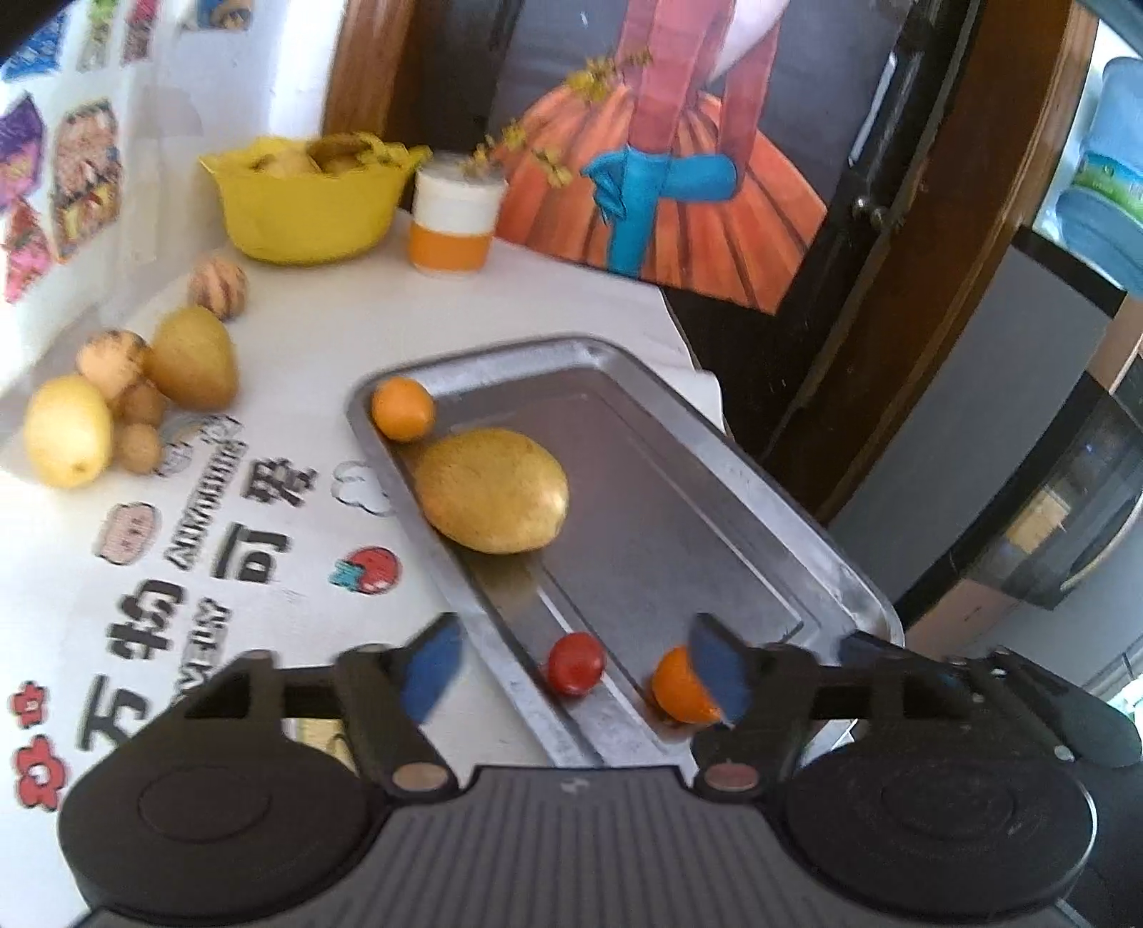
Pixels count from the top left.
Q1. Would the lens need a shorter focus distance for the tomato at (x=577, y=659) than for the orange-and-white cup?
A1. yes

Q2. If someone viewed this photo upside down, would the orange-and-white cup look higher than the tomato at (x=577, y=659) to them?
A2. no

